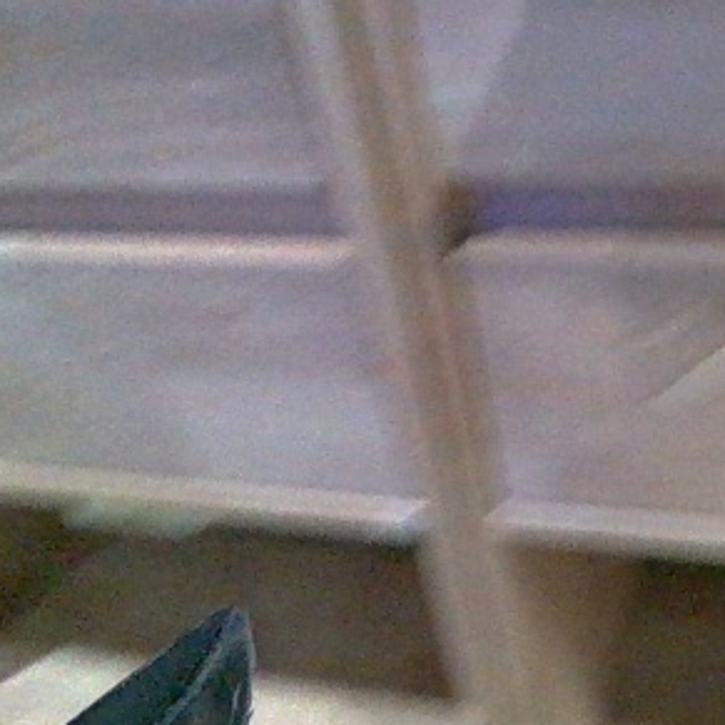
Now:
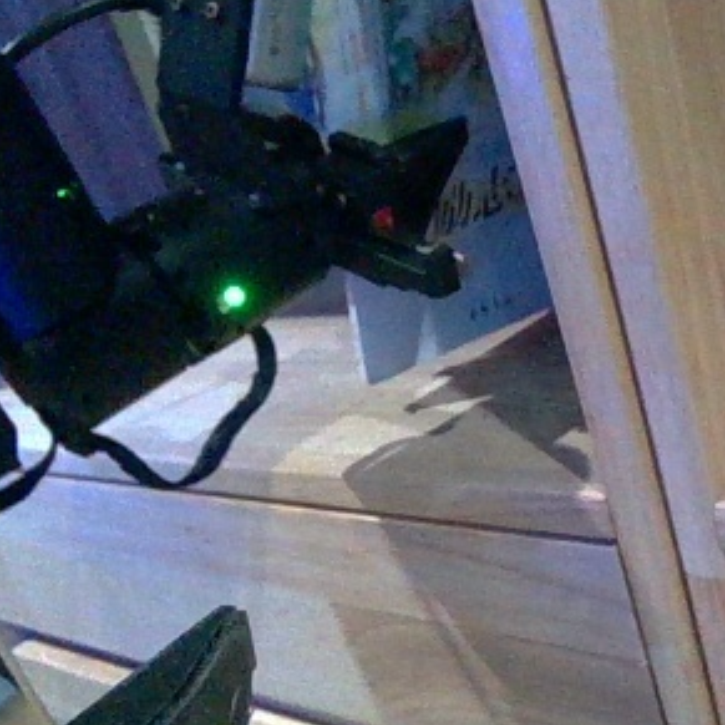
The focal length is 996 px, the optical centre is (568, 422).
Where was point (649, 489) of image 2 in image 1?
out of view
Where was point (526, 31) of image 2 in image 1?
out of view
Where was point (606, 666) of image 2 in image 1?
out of view
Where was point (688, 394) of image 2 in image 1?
out of view
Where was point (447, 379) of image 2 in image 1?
out of view
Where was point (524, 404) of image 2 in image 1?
out of view
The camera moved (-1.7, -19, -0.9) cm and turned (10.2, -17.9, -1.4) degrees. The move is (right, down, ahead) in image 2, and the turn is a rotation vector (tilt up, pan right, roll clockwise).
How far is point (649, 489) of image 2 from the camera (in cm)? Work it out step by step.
In image 1: out of view, so can't triangulate
Depth ≈ 34.0 cm
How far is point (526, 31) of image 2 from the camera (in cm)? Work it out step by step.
In image 1: out of view, so can't triangulate
Depth ≈ 27.1 cm
